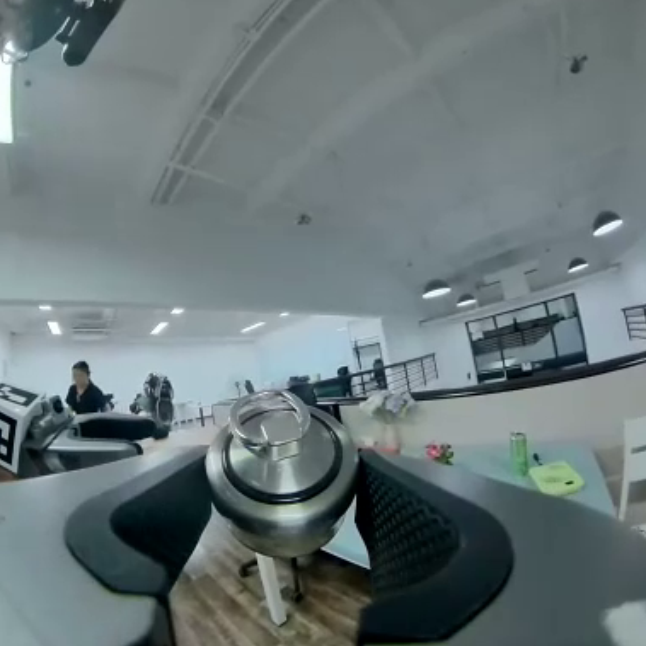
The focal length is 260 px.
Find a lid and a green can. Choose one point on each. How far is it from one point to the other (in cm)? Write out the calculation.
Lid: at (282, 455), depth: about 8.6 cm
Green can: at (513, 444), depth: about 64.4 cm
Difference across the image: about 83.1 cm
Depth difference = 64.4 - 8.6 = 55.8 cm
Distance = sqrt(difference across the image^2 + depth difference^2) = sqrt(83.1^2 + 55.8^2) = 100.1 cm
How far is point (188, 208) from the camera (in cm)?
294.6
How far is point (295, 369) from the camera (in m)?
5.886
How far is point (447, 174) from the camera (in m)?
3.022
